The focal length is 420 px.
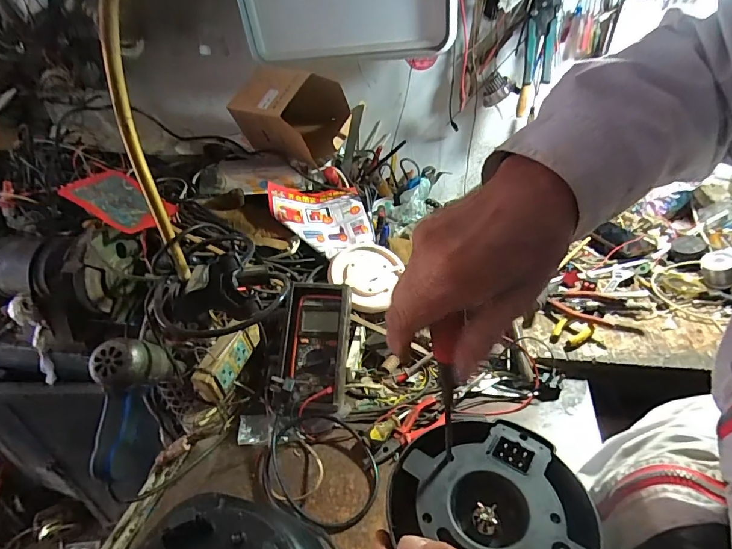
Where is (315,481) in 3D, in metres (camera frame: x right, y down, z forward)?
(-0.069, 0.284, 0.575)

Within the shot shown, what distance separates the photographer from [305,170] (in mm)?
1016

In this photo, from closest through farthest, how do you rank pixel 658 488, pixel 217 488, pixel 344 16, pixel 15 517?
pixel 658 488 → pixel 217 488 → pixel 344 16 → pixel 15 517

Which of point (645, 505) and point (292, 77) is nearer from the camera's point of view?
point (645, 505)

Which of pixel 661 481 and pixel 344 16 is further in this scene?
pixel 344 16

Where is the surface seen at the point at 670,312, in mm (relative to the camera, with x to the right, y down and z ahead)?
(553, 69, 757)

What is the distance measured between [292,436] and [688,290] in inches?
30.70

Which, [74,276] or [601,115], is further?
[74,276]

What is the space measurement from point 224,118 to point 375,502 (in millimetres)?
1039

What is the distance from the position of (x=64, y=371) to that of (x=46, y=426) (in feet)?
0.548

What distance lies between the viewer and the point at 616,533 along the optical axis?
0.324 m

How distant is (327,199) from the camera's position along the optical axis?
940 mm

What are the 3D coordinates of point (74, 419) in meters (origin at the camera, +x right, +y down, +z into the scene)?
(-0.605, 0.301, 0.870)

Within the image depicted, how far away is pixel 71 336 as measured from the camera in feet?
2.612

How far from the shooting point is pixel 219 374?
59.5 cm

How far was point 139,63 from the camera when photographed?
1.023m

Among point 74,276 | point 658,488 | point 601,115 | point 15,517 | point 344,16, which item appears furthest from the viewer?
point 15,517

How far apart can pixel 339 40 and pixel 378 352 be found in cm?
82.9

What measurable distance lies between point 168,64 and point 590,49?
99.3 centimetres

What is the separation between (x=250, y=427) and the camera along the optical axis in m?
0.633

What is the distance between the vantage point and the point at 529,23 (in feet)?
2.759

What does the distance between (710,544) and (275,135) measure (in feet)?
3.000

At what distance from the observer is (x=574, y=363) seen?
2.261 ft
